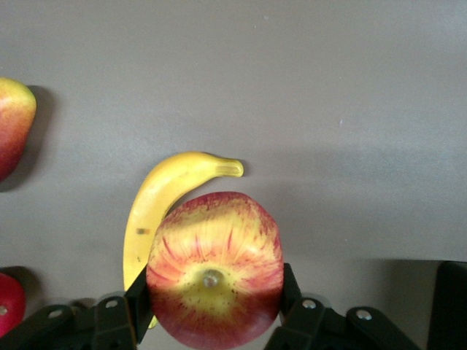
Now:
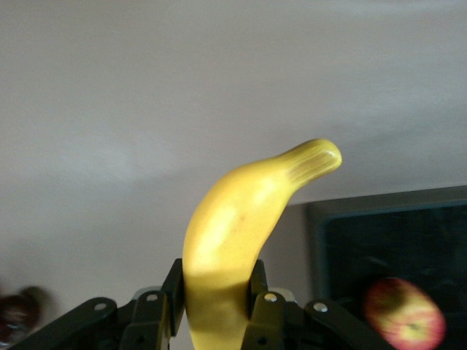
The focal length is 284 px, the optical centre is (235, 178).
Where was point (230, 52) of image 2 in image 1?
[398, 73]
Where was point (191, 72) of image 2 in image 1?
[348, 85]
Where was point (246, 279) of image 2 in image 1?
moved
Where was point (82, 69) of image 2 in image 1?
[219, 54]
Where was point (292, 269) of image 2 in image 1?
[410, 335]
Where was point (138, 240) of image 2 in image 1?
hidden
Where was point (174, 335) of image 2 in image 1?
on the gripper
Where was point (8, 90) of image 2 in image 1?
[124, 60]
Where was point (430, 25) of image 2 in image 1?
out of view
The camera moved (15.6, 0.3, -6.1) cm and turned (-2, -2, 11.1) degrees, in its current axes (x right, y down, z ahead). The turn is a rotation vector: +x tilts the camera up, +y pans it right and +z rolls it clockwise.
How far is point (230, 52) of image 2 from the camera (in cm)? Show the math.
In image 1: (398, 73)
Lens distortion: small
With the camera's turn undone = (398, 73) rotated by (2, 2, -11.1) degrees = (389, 28)
Shift in x = 389 − 230 = 159 px
Pixels from centre = 389 − 235 = 154 px
Depth = (focal length × move right − pixels from centre × move ahead) / shift = (284 × 15.6 − 154 × (-6.1)) / 159 = (4430.4 − (-939.4)) / 159 = 5369.8 / 159 = 33.8 cm
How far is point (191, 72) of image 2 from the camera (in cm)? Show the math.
In image 1: (348, 85)
Lens distortion: small
With the camera's turn undone = (348, 85) rotated by (2, 2, -11.1) degrees = (340, 51)
Shift in x = 340 − 191 = 149 px
Pixels from centre = 340 − 235 = 105 px
Depth = (focal length × move right − pixels from centre × move ahead) / shift = (284 × 15.6 − 105 × (-6.1)) / 149 = (4430.4 − (-640.5)) / 149 = 5070.9 / 149 = 34.0 cm
